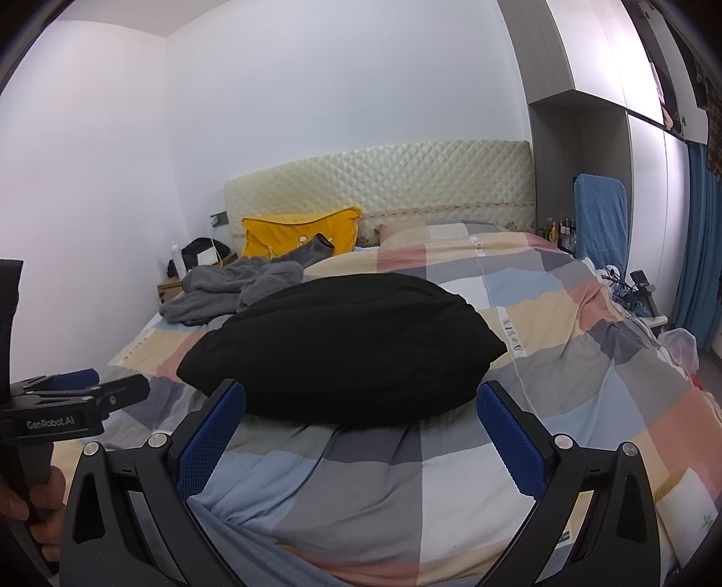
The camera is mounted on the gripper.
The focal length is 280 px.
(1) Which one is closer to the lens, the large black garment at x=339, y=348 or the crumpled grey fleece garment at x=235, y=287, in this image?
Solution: the large black garment
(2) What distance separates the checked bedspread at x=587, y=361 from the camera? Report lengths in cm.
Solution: 41 cm
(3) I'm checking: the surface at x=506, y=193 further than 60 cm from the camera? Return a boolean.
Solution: true
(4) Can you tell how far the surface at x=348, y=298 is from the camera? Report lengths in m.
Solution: 0.51 m
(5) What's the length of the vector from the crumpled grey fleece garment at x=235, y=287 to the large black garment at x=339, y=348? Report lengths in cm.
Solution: 67 cm
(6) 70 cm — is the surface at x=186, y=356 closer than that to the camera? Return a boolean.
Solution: true
